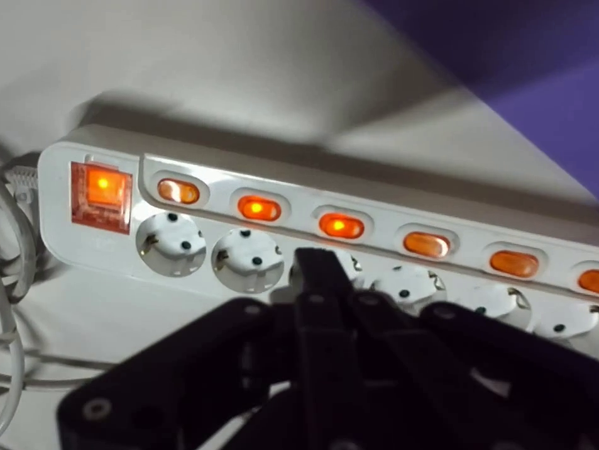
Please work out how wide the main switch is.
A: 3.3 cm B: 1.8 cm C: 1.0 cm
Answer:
A
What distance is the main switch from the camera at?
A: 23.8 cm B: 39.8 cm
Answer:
A
